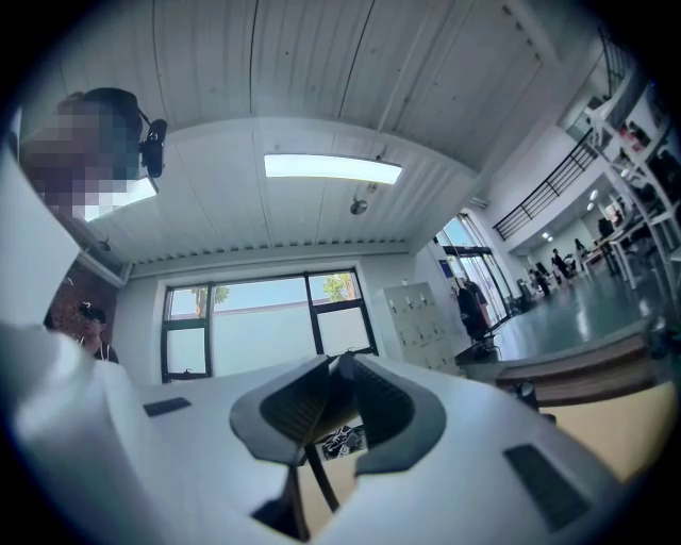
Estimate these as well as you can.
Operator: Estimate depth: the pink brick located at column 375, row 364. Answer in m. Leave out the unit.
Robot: pink brick not found
Operator: Point to a ceiling strip light.
Robot: column 331, row 167
